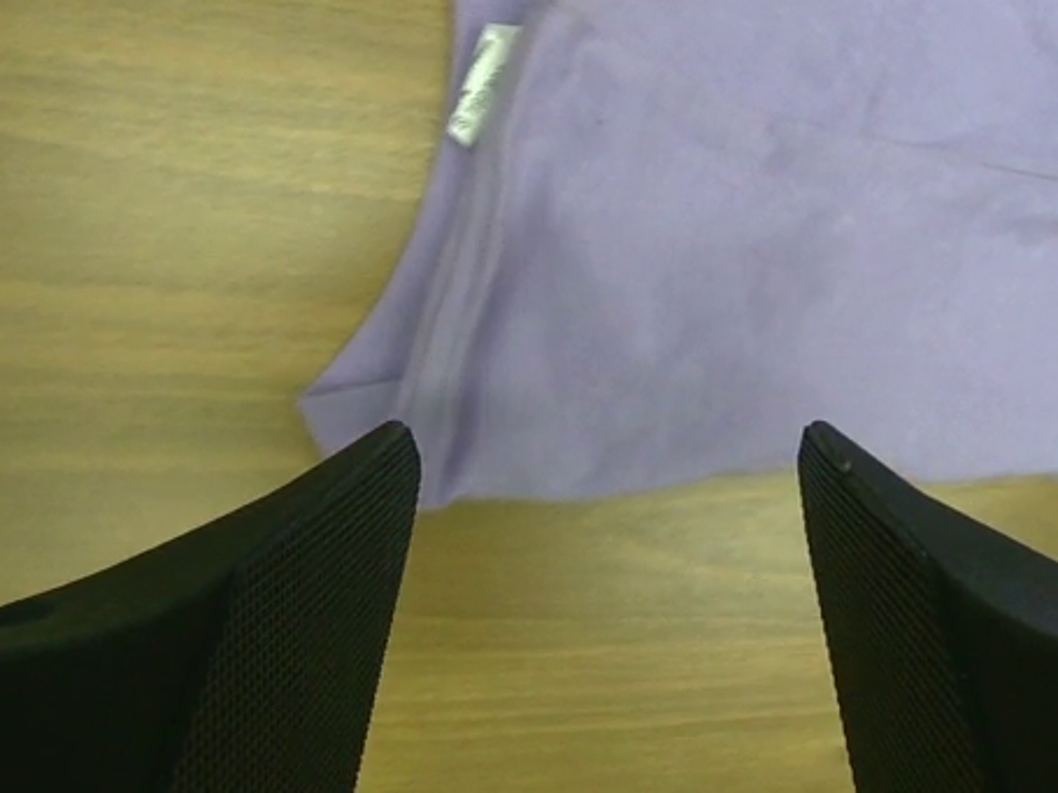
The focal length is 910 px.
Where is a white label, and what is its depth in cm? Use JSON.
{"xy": [491, 52], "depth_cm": 21.0}
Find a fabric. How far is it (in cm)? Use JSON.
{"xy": [989, 184], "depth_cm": 24.7}
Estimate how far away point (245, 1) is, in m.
0.205
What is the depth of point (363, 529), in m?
0.123
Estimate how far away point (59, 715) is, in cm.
6.0
